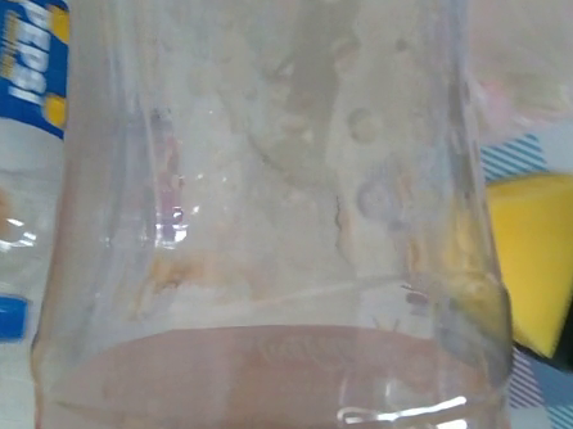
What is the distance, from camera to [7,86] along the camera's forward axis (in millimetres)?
228

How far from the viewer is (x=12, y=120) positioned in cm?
22.4

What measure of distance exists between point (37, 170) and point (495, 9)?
27.3 centimetres

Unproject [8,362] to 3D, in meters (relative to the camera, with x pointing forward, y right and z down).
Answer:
(0.245, -0.142, 0.075)

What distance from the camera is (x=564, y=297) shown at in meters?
0.16

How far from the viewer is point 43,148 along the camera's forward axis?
0.24 metres

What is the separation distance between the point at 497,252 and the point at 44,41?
8.87 inches

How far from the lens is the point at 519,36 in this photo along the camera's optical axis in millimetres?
296

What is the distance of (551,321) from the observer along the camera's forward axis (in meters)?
0.15

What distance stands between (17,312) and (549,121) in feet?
1.07

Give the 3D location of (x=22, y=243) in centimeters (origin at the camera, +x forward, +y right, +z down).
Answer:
(26.8, -14.4, 1.6)

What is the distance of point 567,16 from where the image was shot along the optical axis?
0.921 ft

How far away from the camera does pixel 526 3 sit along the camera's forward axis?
0.28m

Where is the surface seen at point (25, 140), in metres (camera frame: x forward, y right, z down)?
(0.228, -0.119, -0.034)

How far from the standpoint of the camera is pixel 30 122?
0.751 feet
